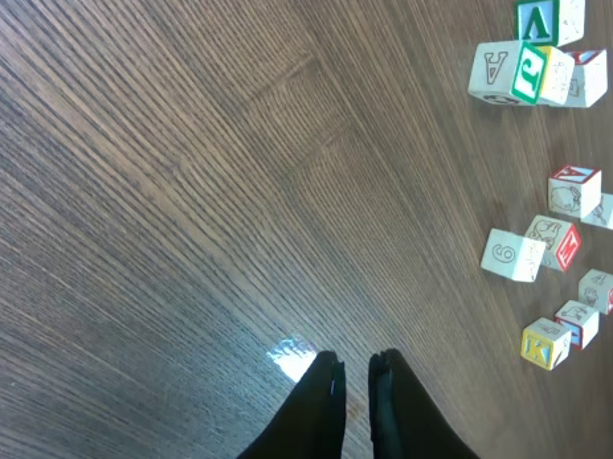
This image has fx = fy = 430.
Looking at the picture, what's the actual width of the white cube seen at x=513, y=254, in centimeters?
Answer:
3.7 cm.
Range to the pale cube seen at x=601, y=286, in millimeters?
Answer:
422 mm.
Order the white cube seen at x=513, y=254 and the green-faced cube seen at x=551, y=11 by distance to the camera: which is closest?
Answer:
The green-faced cube.
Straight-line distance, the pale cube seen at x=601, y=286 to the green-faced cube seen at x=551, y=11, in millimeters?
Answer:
283 mm.
